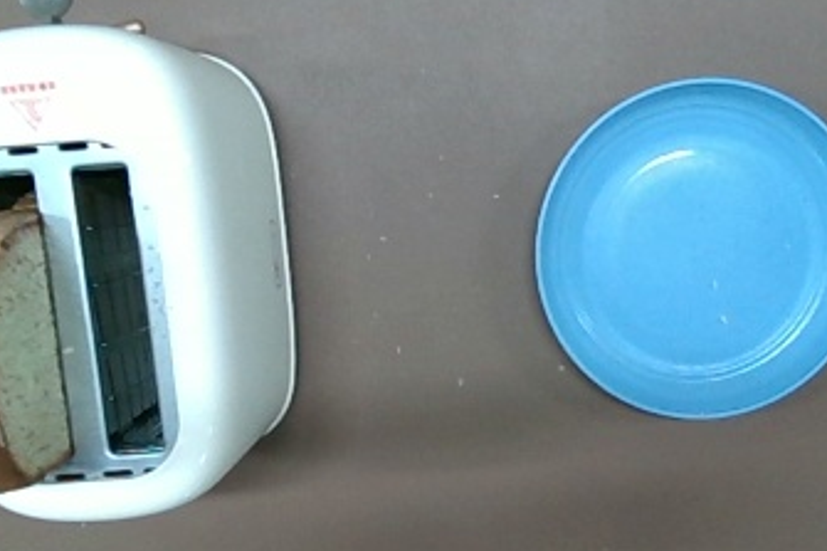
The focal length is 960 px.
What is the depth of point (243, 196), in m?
0.473
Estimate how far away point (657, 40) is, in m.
0.561
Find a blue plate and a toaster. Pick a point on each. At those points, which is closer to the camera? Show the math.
Blue plate: at (707, 218), depth ≈ 57.2 cm
Toaster: at (137, 137), depth ≈ 40.9 cm
Comparison: 40.9 < 57.2
Closer to the camera: toaster
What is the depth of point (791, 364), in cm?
57.8
